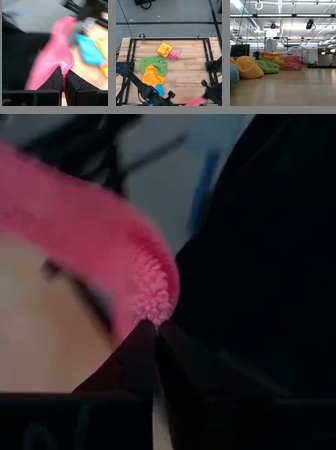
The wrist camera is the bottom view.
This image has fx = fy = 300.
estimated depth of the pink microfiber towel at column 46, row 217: 13.8 cm.
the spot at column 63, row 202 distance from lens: 13.8 cm.
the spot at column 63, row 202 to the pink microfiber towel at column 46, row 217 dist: 1.0 cm.
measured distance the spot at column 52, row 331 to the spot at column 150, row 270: 29.3 cm.
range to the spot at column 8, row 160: 13.5 cm.
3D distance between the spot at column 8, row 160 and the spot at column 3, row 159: 0.2 cm.
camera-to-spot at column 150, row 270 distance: 13.0 cm.
